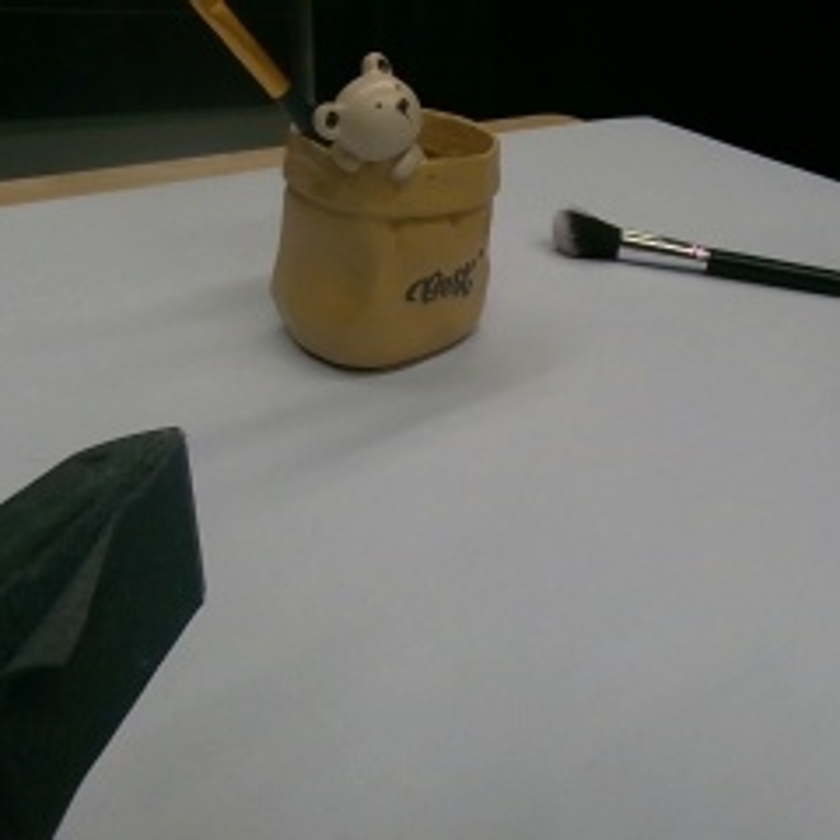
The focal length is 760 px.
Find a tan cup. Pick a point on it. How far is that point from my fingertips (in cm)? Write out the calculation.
Where the fingertips would meet: at (559, 472), depth: about 11.4 cm
Tan cup: at (383, 243), depth: about 25.5 cm
Ahead = object depth - fingertip depth = 25.5 - 11.4 = 14.1 cm
Right of the fingertips: about -4.7 cm
Down from the fingertips: about -6.7 cm
Total distance = sqrt(ahead^2 + right^2 + down^2) = sqrt(14.1^2 + (-4.7)^2 + (-6.7)^2) = 16.3 cm
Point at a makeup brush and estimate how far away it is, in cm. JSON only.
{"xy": [589, 236], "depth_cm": 38.3}
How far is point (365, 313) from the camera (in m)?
0.27
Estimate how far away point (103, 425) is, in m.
0.24
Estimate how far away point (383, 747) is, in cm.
16.3
